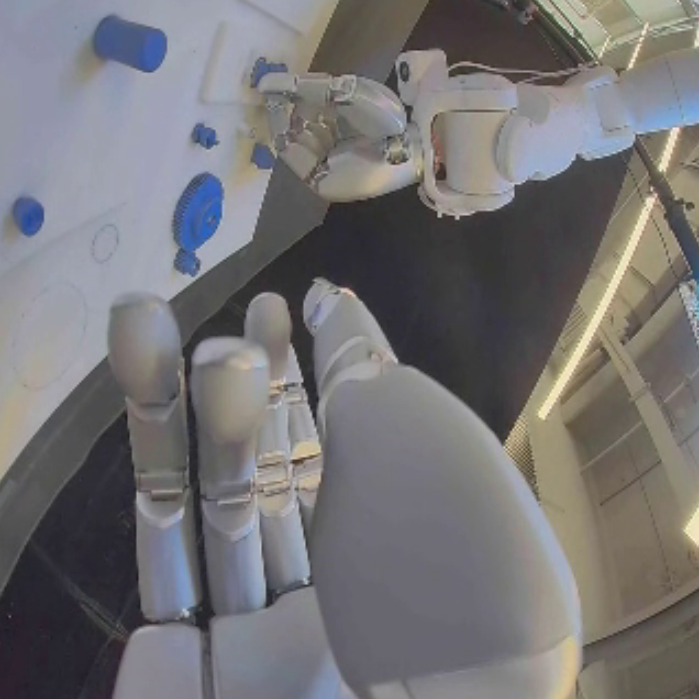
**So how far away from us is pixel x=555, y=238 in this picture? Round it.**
~107 centimeters

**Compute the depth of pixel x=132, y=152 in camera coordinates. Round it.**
~15 centimeters

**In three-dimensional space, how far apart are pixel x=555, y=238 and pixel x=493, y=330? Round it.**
~43 centimeters

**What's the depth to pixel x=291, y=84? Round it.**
~22 centimeters

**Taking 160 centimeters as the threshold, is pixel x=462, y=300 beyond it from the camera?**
no

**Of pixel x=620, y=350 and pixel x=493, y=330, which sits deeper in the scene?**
pixel x=620, y=350

